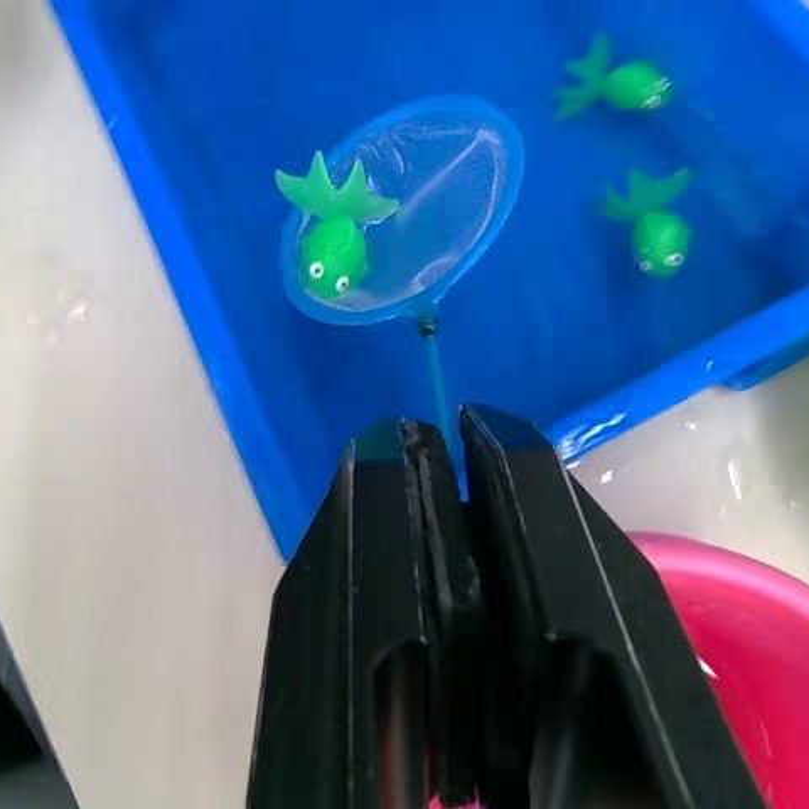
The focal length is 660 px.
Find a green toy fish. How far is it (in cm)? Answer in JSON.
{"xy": [332, 248], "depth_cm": 18.9}
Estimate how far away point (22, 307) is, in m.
0.288
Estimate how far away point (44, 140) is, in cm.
31.5
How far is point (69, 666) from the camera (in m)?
0.236
